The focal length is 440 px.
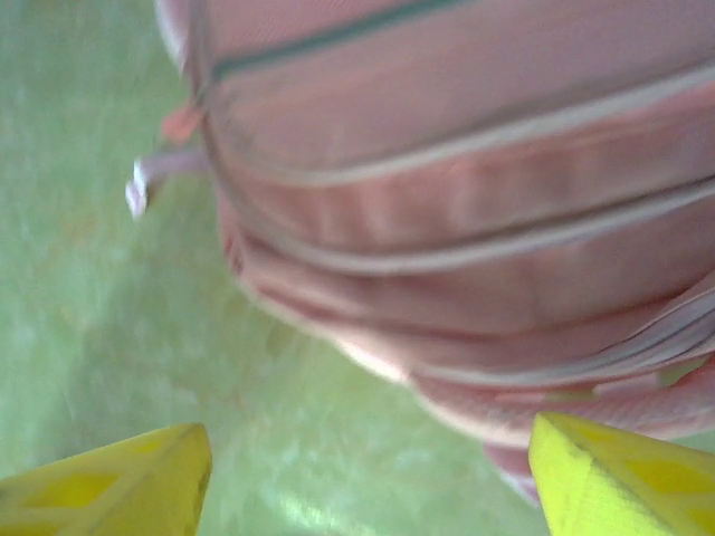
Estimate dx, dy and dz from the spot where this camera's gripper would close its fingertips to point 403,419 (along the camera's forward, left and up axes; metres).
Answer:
(0.143, -0.022, -0.045)

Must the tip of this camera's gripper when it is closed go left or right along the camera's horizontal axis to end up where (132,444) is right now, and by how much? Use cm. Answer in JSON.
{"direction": "left", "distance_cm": 4.5}

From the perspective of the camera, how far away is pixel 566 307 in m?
0.16

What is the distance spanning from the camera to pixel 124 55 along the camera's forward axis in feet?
1.16

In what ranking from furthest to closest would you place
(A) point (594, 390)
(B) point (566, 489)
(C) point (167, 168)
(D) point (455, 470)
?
(C) point (167, 168) → (D) point (455, 470) → (A) point (594, 390) → (B) point (566, 489)

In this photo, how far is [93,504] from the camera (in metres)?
0.06

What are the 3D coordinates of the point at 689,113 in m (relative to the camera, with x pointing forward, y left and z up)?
(0.136, -0.104, 0.049)

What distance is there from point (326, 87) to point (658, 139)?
111 mm

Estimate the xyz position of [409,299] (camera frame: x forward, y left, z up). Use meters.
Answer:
(0.170, -0.019, -0.012)

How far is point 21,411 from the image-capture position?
1.099ft

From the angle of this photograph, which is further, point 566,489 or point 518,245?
point 518,245

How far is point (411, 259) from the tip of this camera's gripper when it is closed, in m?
0.08

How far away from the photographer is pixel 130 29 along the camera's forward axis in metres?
0.35

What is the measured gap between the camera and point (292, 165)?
159 mm

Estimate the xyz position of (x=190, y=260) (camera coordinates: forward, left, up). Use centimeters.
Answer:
(30.0, 11.8, 0.6)

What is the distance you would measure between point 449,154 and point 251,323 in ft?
0.59

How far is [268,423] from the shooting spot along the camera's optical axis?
0.26 m

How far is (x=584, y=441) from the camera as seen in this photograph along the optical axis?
75 millimetres

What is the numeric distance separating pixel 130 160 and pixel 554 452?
0.35 metres

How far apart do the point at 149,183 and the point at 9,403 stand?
0.21 m

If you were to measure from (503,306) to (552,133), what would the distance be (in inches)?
2.49

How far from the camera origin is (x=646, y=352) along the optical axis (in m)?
0.15

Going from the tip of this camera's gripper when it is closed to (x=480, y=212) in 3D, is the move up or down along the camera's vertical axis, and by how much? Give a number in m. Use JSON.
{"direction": "up", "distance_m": 0.056}

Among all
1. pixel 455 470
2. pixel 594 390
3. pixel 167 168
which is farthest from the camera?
pixel 167 168

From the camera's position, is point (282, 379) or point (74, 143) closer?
point (282, 379)

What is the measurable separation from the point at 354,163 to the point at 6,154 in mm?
399

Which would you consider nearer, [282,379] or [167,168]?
[282,379]
